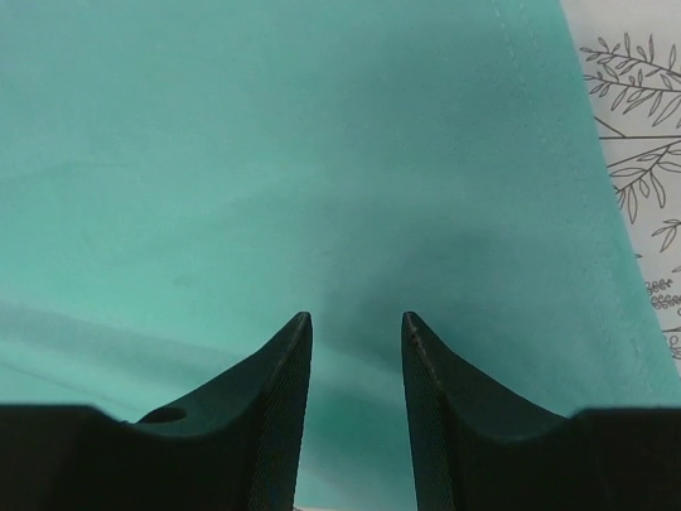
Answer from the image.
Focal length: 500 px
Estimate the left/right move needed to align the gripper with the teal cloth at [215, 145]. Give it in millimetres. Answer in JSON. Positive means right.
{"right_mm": -48}

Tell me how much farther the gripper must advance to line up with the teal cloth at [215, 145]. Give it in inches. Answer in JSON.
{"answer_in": 2.2}

